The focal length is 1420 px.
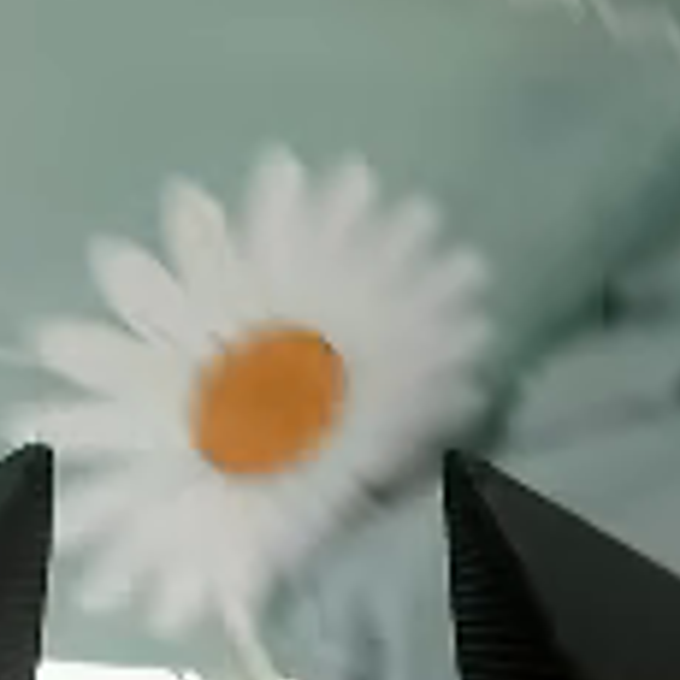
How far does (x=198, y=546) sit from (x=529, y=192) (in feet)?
0.371

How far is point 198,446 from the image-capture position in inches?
12.42

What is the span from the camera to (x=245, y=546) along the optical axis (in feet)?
1.082

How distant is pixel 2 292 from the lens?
0.934 ft

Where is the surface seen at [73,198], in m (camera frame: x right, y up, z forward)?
(-0.054, 0.029, 0.285)

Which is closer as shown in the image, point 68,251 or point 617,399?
point 68,251

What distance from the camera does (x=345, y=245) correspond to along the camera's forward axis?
1.042ft

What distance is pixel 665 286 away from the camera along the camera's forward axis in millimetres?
365

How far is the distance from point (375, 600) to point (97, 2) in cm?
16.0

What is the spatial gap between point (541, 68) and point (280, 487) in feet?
0.374

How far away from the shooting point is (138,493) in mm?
313

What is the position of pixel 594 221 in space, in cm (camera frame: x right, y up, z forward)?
(6.2, 2.9, 34.8)

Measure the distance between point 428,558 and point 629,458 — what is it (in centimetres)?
6.0

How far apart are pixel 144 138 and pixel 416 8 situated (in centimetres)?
6.8

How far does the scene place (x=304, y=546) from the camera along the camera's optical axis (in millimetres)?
338

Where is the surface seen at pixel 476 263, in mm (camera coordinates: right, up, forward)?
(32, 18, 335)

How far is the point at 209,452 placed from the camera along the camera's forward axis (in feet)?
1.042

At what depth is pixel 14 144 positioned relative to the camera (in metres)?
0.277

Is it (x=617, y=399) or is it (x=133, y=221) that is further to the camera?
(x=617, y=399)

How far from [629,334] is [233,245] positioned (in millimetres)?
115
